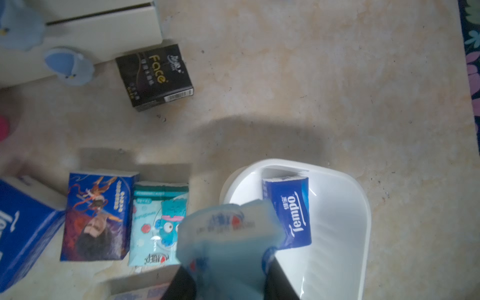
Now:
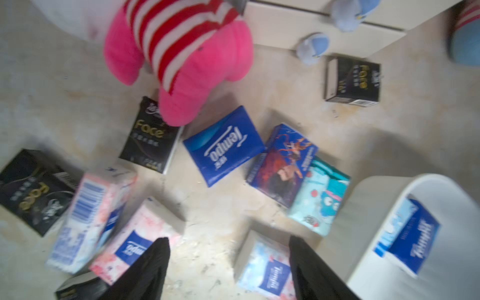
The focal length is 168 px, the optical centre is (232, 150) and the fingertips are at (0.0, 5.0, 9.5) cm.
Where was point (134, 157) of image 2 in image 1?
out of view
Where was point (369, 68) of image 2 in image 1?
[159, 57]
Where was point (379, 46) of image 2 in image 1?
[153, 27]
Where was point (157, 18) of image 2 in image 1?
out of view
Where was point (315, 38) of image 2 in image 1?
[46, 59]
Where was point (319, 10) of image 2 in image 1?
out of view
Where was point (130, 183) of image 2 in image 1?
out of view
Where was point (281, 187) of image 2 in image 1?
[98, 245]
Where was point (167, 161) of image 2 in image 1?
out of view
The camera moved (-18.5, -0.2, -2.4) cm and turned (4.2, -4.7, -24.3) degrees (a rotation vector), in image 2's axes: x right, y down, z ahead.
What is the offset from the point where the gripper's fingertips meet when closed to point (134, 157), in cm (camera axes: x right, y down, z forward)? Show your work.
Same point in image 1: out of view, so can't triangulate
Estimated depth ~ 16.4 cm
Right of the camera = (x - centre x) * depth / focal length = (134 - 232) * 16.4 / 168 = -9.6 cm
Down from the camera = (y - centre y) * depth / focal length = (157 - 150) * 16.4 / 168 = 0.7 cm
From the fingertips = (right, down, depth) - fingertips = (-9.6, 0.7, 16.4) - (0.0, 5.0, 9.5) = (-9.6, -4.3, 6.9) cm
Between the fingers? no
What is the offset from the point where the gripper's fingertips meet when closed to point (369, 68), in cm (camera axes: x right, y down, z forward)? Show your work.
Same point in image 1: (159, 57)
Lens distortion: small
With the camera's turn undone = (159, 57) rotated by (-4.2, 4.7, 24.3) degrees = (216, 57)
Disparity in x = 216 - 369 = -153 px
Pixels from centre = 216 - 232 = -16 px
Depth = (focal length * move right - pixels from centre * move ahead) / disparity = (168 * (-18.5) - (-16) * (-2.4)) / (-153) = (-3108 - 38.4) / (-153) = -3146.4 / (-153) = 20.6 cm
Right of the camera ~ 16.8 cm
Down from the camera ~ -9.5 cm
From the fingertips = (right, down, depth) - fingertips = (16.8, -9.5, 20.6) - (0.0, 5.0, 9.5) = (16.8, -14.5, 11.1) cm
Between the fingers? no
